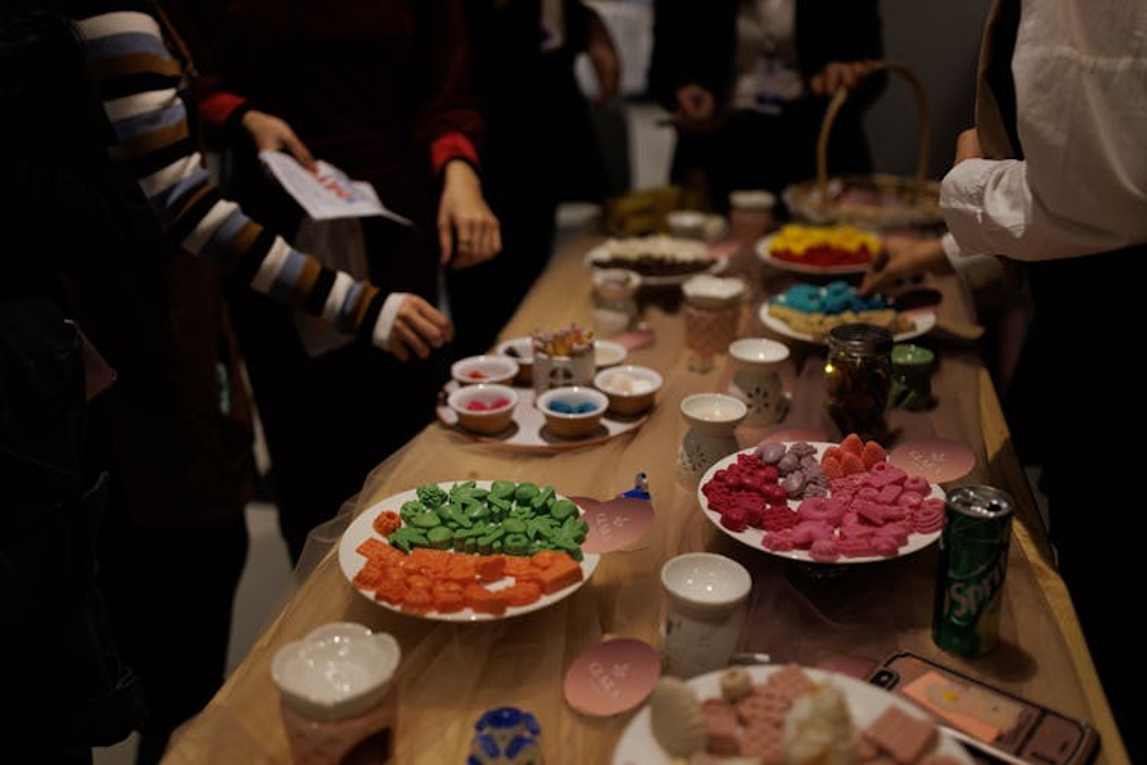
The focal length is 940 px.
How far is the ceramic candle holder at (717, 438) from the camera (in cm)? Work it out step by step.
Opposite edges: (696, 393), (696, 485)
Actual size ≈ 12.4 cm
Apparent size = 485 − 393 = 92 px
Distance from the camera = focal length × actual size / apparent size = 940 × 12.4 / 92 = 126.7 cm
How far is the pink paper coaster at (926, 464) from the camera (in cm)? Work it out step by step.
Opposite edges: (889, 459), (975, 459)
Actual size ≈ 11.7 cm
Apparent size = 975 − 889 = 86 px
Distance from the camera = focal length × actual size / apparent size = 940 × 11.7 / 86 = 127.9 cm
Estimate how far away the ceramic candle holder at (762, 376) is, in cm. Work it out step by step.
Opposite edges: (759, 337), (759, 426)
Actual size ≈ 13.7 cm
Apparent size = 426 − 337 = 89 px
Distance from the camera = focal length × actual size / apparent size = 940 × 13.7 / 89 = 144.7 cm
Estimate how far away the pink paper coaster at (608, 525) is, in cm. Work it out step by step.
Opposite edges: (581, 515), (653, 515)
Actual size ≈ 8.7 cm
Apparent size = 653 − 581 = 72 px
Distance from the camera = focal length × actual size / apparent size = 940 × 8.7 / 72 = 113.6 cm
